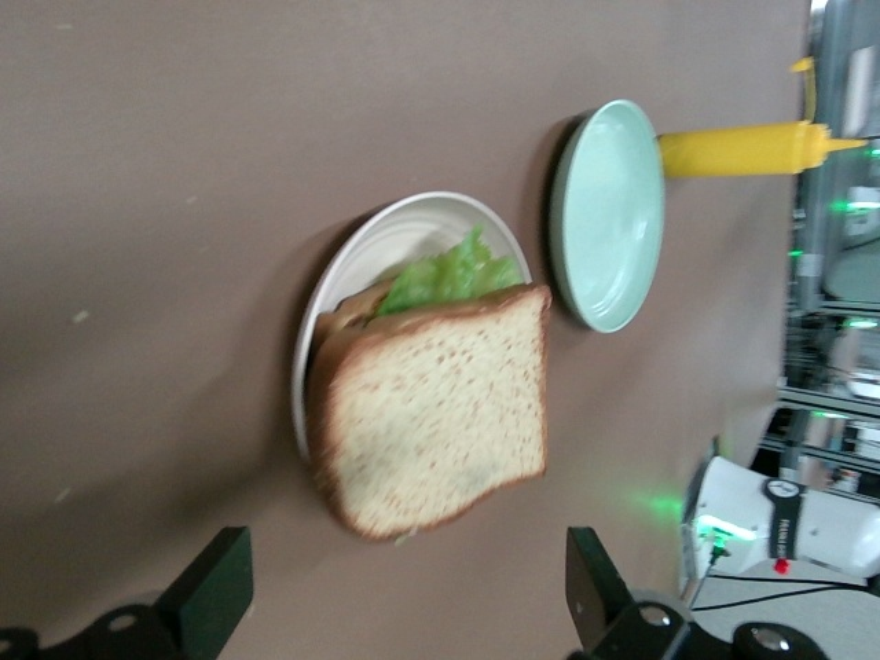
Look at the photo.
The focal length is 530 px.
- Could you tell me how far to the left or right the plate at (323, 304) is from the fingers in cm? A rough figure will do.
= left 5
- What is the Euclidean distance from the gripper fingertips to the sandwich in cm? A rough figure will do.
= 11
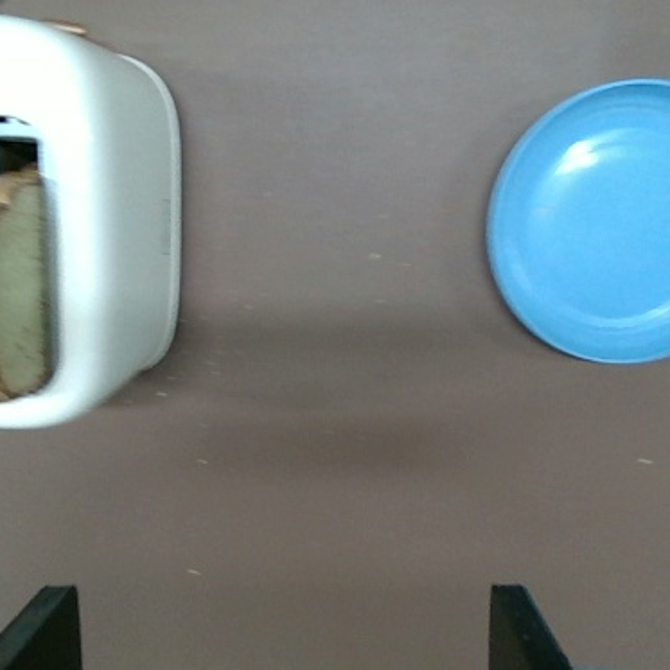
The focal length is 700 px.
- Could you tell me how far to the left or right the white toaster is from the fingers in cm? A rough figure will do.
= left 11
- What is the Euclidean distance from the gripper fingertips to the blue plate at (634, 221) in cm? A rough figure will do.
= 44
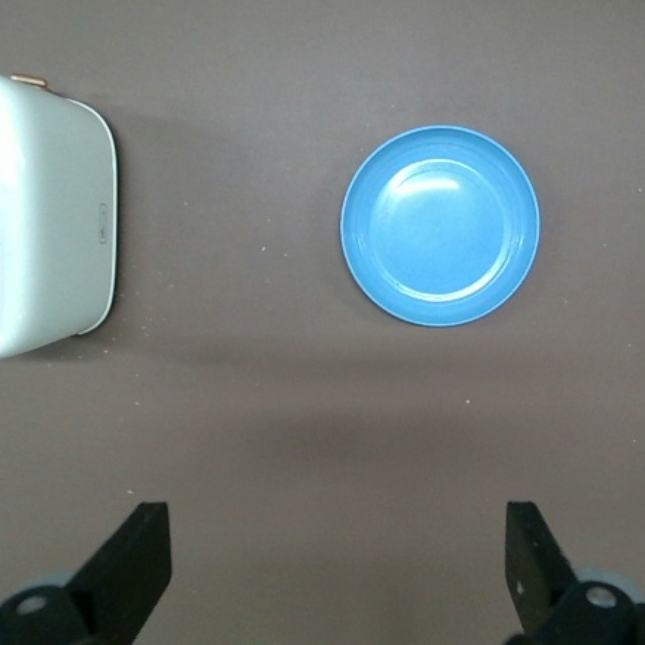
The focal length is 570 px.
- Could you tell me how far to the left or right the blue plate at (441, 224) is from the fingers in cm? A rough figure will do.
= right 8
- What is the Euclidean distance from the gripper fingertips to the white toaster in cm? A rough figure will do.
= 40
